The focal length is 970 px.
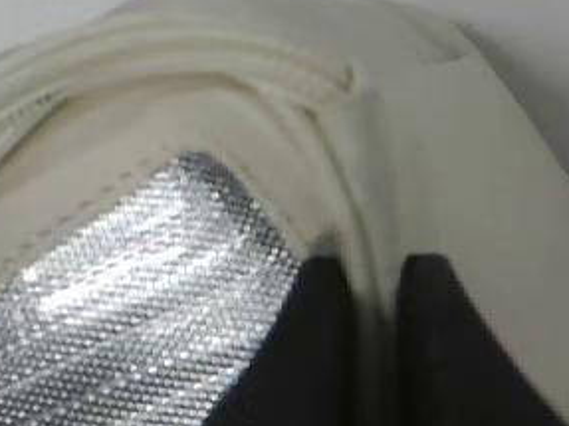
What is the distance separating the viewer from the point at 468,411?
83 mm

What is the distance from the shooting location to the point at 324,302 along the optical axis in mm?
104

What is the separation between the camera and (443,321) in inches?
3.87

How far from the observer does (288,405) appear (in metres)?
0.086

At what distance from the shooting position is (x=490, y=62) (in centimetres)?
24.5

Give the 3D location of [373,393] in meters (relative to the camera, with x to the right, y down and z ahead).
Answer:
(0.010, 0.020, 0.110)

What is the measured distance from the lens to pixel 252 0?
0.261 m

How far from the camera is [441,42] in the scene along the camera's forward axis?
0.247 metres

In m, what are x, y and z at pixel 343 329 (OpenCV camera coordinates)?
(0.006, 0.012, 0.101)

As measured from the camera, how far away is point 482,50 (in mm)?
245

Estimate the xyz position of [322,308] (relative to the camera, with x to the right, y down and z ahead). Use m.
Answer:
(0.004, 0.010, 0.103)

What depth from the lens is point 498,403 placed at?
0.084 meters
